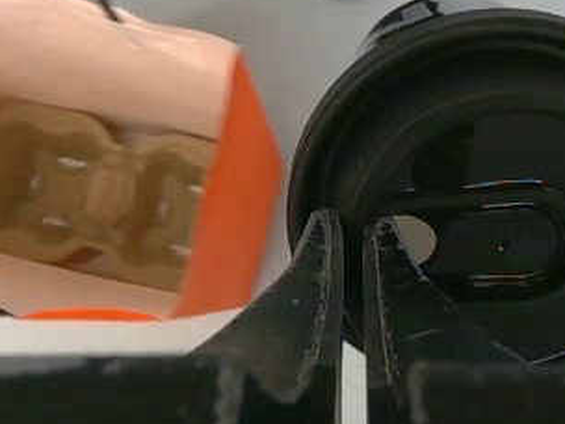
Q: distance from camera to the spot at pixel (380,248), in millimeters? Answer in a sentence.
A: Looking through the camera, the spot at pixel (380,248) is about 118 millimetres away.
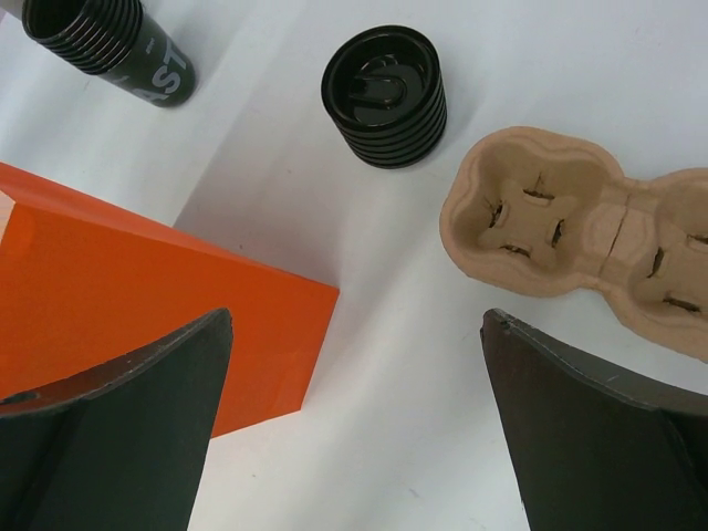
Q: distance from camera to the spot at pixel (123,62), in millimeters? Answer in a sentence.
A: Looking through the camera, the spot at pixel (123,62) is about 396 millimetres away.
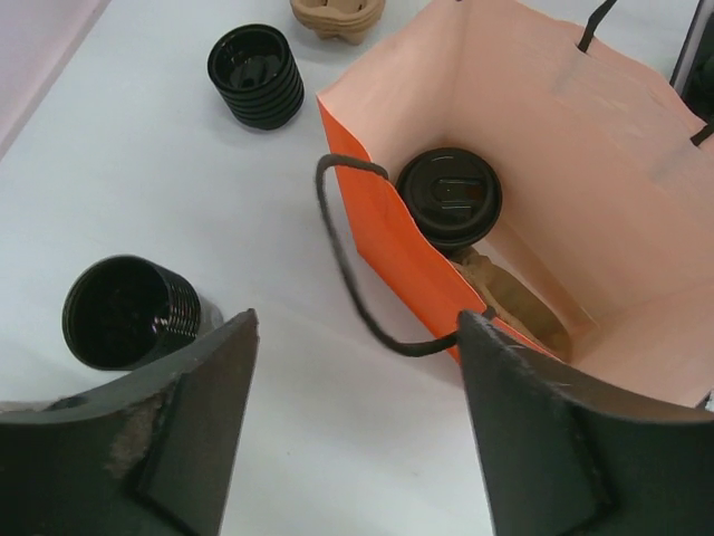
Q: distance from camera to the spot at pixel (482,255), in millimeters? Answer in a sentence.
A: Looking through the camera, the spot at pixel (482,255) is about 425 millimetres away.
